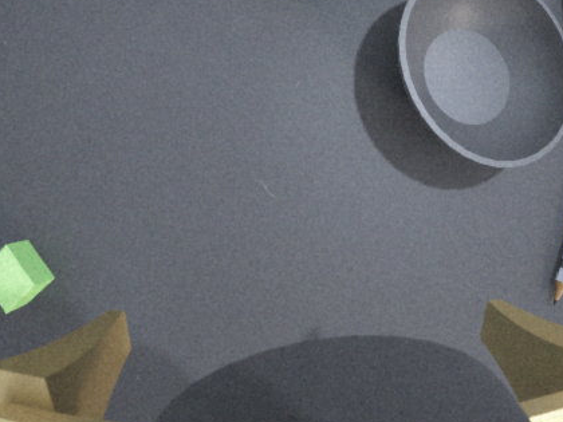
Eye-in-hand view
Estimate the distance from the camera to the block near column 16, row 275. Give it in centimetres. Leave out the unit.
17.5

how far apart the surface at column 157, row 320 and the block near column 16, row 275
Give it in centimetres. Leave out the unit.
7.4

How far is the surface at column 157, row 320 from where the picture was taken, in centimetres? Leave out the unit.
20.5

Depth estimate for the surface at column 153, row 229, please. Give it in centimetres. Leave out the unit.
20.3

